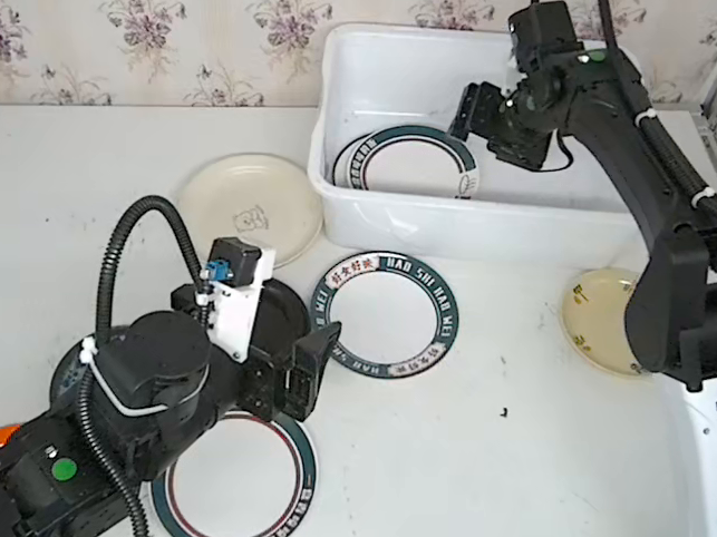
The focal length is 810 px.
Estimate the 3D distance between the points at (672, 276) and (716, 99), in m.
0.776
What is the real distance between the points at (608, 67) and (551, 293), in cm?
37.3
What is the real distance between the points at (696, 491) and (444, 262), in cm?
44.9
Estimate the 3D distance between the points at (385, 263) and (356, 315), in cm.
7.6
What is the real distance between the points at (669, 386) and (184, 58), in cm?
81.9
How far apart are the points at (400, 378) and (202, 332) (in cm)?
44.4
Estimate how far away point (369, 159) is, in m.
1.159
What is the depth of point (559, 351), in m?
0.983
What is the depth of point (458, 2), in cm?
117.2
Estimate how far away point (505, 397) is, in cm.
95.1
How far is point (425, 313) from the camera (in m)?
1.004
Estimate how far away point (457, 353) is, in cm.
97.2
